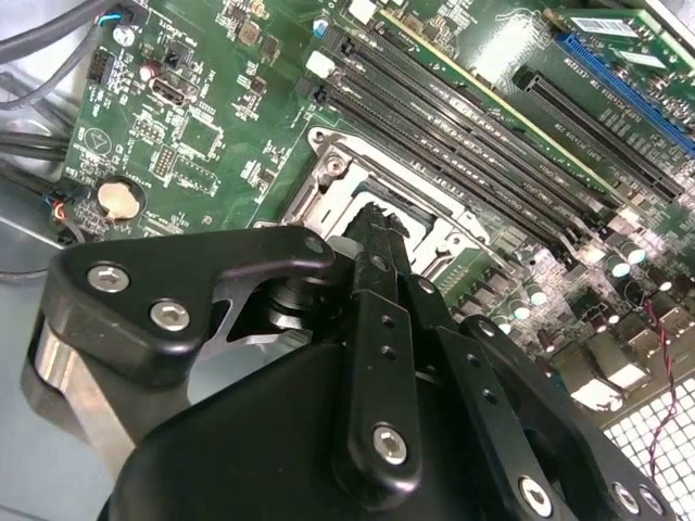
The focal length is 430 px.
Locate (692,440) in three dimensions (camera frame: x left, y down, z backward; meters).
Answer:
(-0.159, 0.083, -0.195)

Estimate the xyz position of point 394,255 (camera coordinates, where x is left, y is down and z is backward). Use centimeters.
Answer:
(-1.6, -0.1, -13.6)

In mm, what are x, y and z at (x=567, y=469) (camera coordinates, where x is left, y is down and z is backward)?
(-45, 43, -86)

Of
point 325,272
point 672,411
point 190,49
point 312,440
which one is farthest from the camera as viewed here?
point 672,411

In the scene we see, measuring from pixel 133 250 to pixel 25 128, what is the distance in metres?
0.189

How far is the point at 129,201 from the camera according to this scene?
207 mm

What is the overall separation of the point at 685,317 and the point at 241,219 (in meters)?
0.230

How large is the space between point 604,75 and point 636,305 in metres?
0.112

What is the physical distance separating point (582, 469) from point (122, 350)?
8.6cm

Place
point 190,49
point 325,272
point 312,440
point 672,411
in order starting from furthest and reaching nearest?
point 672,411 > point 190,49 > point 325,272 > point 312,440

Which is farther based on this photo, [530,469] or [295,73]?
[295,73]

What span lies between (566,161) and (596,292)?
8.2cm

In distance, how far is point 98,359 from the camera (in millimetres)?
68

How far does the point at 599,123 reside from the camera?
17.4 cm

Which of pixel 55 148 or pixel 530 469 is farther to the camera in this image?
pixel 55 148

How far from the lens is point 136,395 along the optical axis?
0.067 meters

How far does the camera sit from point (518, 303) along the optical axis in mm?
231

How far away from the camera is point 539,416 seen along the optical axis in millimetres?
96

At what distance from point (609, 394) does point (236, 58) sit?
248 mm

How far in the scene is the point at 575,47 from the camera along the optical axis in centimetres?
15.8

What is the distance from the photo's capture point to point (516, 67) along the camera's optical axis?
6.77 inches

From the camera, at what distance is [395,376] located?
0.077 meters

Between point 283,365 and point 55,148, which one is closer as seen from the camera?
point 283,365
